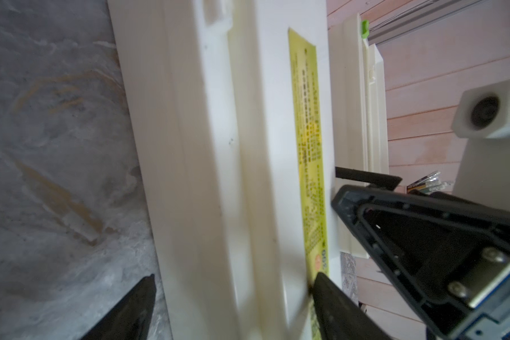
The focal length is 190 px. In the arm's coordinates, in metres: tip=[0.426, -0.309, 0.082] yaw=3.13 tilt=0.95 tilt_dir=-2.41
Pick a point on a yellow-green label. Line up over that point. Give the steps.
Yellow-green label: pixel (301, 48)
Spot straight below the gripper: (233, 282)
Gap right in the image ≈ 0.008 m
Gap up in the image ≈ 0.102 m
Image right, in the arm's axes = (cos(yaw), sin(yaw)) = (cos(3.13), sin(3.13)) = (-1.000, 0.012)
Image up, in the arm's axes = (-sin(yaw), cos(yaw)) = (-0.012, -1.000)
Move = gap right * image right + gap up * image up = 0.008 * (-1.000, 0.012) + 0.102 * (-0.012, -1.000) = (-0.009, -0.102) m
New position = tip + move = (0.426, -0.309) + (-0.009, -0.102) = (0.417, -0.411) m
Length of the move = sqrt((-0.009)^2 + (-0.102)^2) = 0.102 m
Lined up before moving (within 0.02 m)? 0.102 >= 0.02, so no
